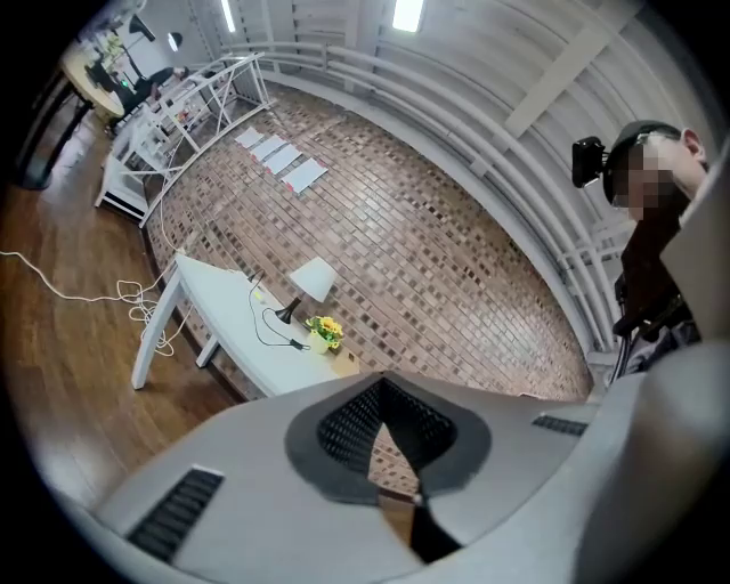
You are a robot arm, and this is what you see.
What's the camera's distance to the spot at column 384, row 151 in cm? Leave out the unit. 121.9
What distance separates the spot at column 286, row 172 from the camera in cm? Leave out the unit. 108.9
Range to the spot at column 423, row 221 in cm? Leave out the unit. 116.5
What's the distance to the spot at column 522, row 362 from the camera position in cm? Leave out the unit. 113.2
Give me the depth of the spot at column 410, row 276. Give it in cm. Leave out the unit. 109.7
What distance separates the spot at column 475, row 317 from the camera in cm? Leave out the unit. 112.1
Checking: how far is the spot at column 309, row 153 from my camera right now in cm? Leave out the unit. 113.6
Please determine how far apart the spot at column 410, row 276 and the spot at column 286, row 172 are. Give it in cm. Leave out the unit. 121.1
